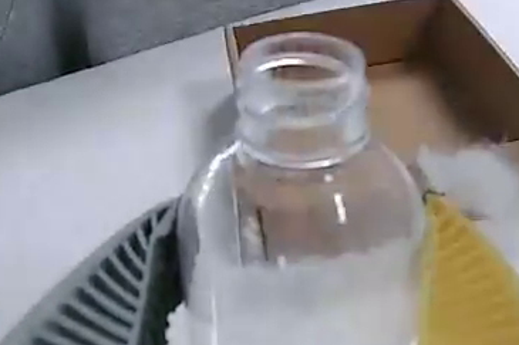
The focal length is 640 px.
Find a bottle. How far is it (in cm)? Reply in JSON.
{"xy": [303, 219], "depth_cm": 11.0}
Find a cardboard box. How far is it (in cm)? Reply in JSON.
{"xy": [448, 91], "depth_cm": 45.5}
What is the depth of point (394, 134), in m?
0.422
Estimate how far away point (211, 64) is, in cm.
51.2
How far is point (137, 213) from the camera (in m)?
0.385
